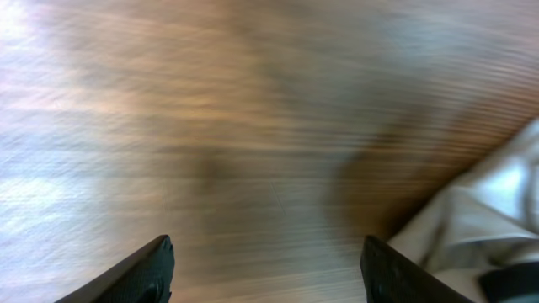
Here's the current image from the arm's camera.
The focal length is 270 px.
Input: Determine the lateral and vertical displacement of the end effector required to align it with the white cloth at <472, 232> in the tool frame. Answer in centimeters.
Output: right 11 centimeters, down 3 centimeters
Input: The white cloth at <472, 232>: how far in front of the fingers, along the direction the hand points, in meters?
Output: roughly 0.04 meters
